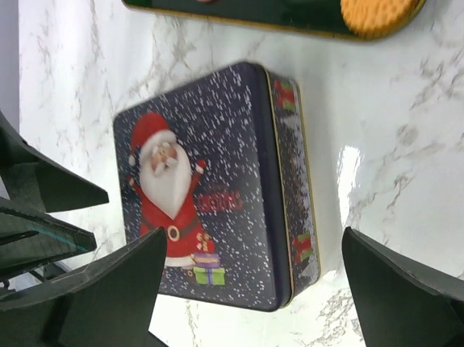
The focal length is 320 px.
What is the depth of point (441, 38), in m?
0.190
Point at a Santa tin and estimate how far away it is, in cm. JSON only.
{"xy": [212, 152], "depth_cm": 22.2}
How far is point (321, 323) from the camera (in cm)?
25.4
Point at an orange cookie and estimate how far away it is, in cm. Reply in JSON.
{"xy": [372, 19], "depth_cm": 19.7}
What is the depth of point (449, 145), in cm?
19.2
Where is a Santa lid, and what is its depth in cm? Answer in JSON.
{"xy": [151, 130], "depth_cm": 26.0}
